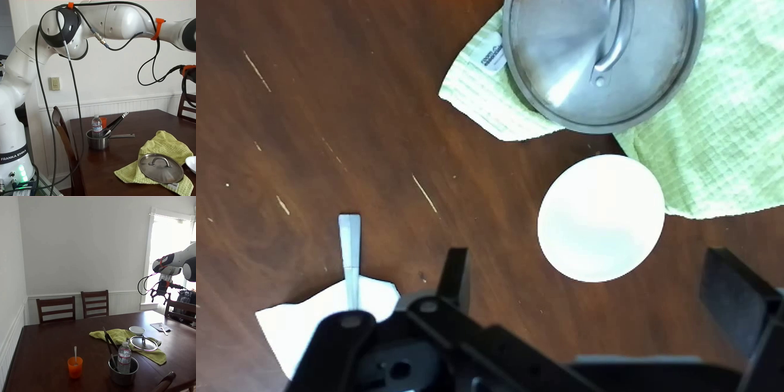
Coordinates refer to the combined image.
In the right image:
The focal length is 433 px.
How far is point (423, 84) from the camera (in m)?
0.398
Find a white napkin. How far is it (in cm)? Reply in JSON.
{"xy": [302, 321], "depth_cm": 44.1}
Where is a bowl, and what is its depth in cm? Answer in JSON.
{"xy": [601, 219], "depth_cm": 47.0}
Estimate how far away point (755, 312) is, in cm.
12.8
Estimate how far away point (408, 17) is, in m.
0.379
